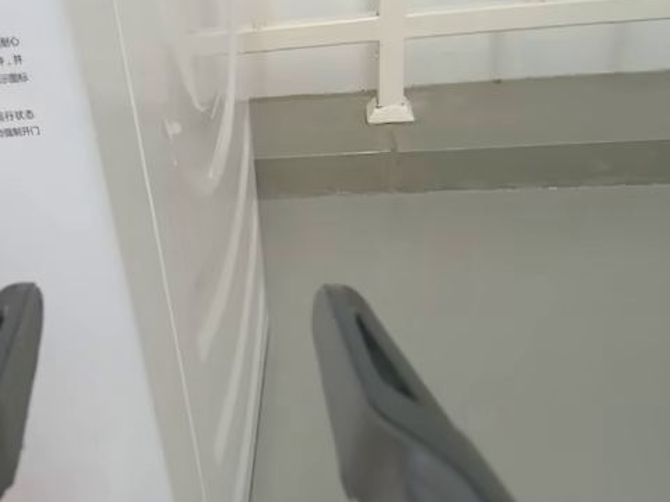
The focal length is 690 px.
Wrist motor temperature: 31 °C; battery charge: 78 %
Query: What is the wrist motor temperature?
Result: The wrist motor temperature is 31 °C.
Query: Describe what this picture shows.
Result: Two grey gripper fingers are held over a smooth grey floor, with a white panel bearing Chinese text on the left and a white railing on a low grey kerb at the back.
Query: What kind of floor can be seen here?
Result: It is a smooth, plain grey floor.
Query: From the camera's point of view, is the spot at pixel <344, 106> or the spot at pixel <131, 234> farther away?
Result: spot at pixel <344, 106>
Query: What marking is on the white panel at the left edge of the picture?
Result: Small dark Chinese text
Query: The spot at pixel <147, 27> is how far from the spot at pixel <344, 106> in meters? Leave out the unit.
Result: 1.028
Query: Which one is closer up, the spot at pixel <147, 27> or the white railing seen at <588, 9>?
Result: spot at pixel <147, 27>
